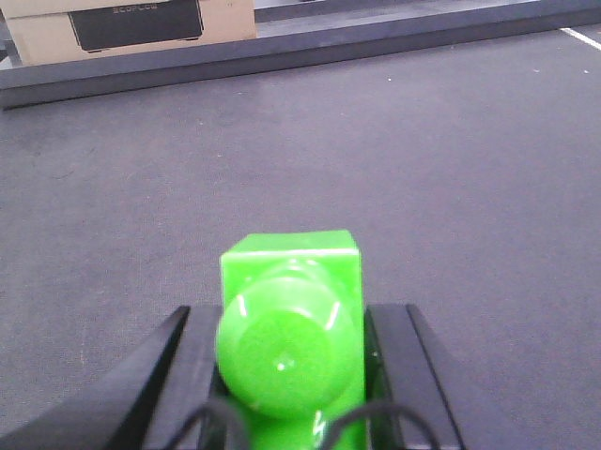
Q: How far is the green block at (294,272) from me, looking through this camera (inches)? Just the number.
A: 3.9
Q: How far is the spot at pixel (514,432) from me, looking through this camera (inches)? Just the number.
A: 2.9
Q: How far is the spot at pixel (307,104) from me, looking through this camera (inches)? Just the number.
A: 36.1
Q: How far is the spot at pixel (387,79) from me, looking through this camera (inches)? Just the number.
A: 38.7
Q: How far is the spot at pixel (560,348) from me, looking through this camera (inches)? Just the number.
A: 18.9
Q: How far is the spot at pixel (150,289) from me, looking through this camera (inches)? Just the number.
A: 22.7
